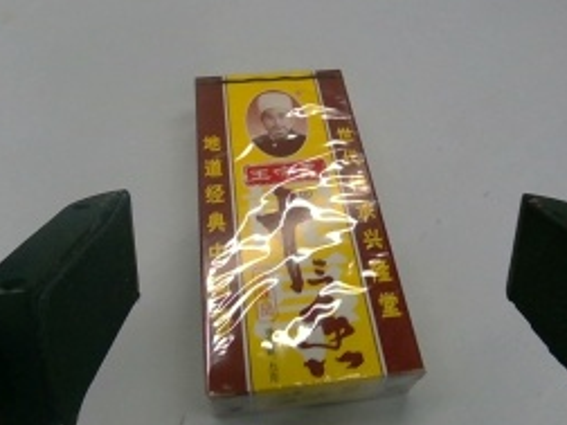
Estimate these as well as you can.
what depth is the box near (307, 324) at
Answer in inches. Leave out the unit.

5.4

The box near (307, 324) less wide than 5 inches? (Y/N)

Y

